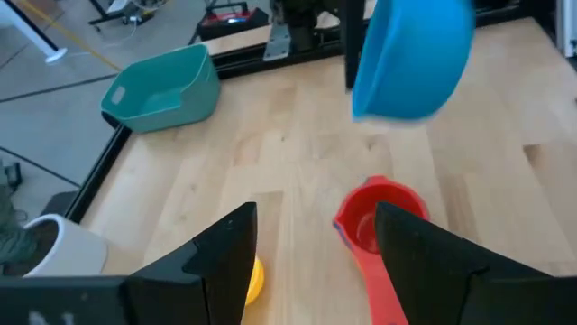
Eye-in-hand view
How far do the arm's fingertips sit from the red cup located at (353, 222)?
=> approx. 0.200 m
